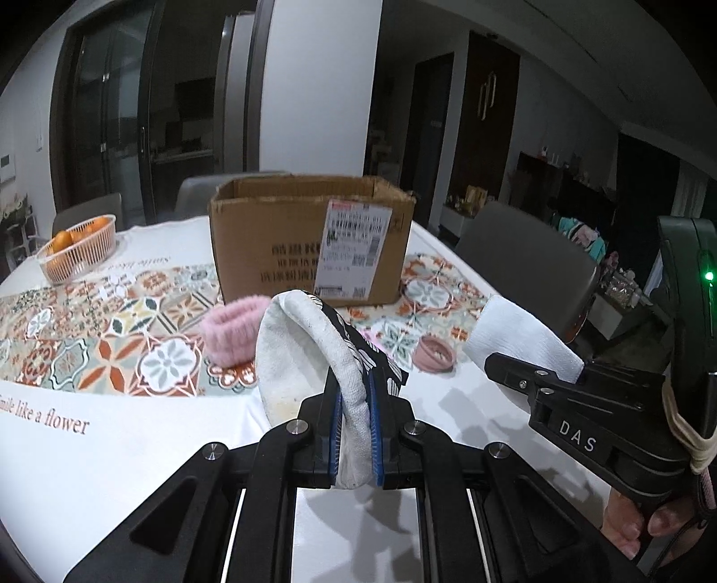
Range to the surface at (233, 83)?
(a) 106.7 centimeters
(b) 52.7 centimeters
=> a
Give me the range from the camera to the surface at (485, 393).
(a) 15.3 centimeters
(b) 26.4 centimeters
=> b
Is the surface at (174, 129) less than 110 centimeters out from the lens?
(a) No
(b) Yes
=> a
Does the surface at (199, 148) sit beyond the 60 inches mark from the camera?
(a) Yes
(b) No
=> a
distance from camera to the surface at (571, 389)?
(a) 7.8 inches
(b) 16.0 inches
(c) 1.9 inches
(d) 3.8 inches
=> d
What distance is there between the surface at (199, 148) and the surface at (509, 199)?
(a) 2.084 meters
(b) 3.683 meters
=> b
